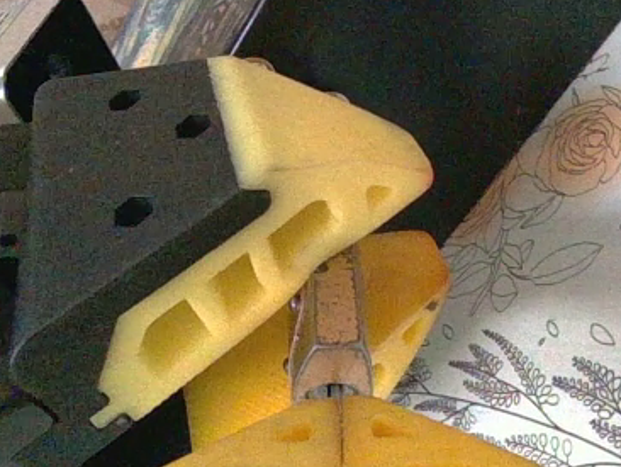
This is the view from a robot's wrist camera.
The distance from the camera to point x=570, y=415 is 14.3 centimetres.
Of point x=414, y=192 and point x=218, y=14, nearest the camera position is point x=414, y=192.
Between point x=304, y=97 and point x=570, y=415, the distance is 9.0 centimetres.
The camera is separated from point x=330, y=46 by 14.3 centimetres.
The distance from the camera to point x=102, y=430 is 9.6 centimetres.
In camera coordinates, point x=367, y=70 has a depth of 14.9 centimetres.
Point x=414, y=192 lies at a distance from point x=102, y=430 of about 6.0 centimetres.
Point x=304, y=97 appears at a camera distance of 11.1 centimetres.
